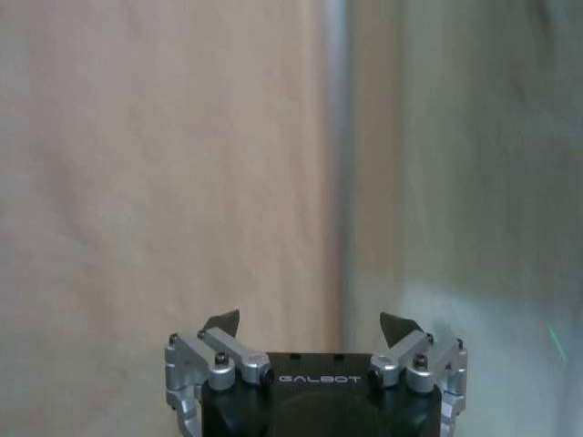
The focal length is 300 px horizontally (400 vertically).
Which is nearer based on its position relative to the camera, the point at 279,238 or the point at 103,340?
the point at 103,340

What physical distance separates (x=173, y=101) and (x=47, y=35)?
0.10 meters

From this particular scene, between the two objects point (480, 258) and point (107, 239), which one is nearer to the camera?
point (107, 239)

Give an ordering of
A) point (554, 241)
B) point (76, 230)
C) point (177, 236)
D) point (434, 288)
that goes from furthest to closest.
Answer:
point (434, 288) > point (554, 241) > point (177, 236) > point (76, 230)

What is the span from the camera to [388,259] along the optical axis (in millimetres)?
562

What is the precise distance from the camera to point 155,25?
0.26 m

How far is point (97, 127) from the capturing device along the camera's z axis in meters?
0.22

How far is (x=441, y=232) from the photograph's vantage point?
51.3cm

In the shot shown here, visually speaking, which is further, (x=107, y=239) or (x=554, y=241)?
(x=554, y=241)

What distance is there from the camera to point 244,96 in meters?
0.36

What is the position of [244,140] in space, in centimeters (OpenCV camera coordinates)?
(-6.3, -7.4, 36.3)

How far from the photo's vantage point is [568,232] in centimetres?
42.7

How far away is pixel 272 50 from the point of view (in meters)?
0.40

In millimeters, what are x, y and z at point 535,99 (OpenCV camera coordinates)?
(341, -130, 423)

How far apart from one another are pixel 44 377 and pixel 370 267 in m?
0.49

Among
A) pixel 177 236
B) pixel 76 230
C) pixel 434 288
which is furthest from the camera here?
pixel 434 288

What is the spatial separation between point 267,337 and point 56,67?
32.4 cm

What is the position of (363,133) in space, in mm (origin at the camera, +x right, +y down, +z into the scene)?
(125, -121, 547)

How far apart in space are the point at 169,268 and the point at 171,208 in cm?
4.3

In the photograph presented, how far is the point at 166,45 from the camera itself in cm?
26.9

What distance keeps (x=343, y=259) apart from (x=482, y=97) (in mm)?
304

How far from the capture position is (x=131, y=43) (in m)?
0.24

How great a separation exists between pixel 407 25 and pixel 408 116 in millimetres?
110
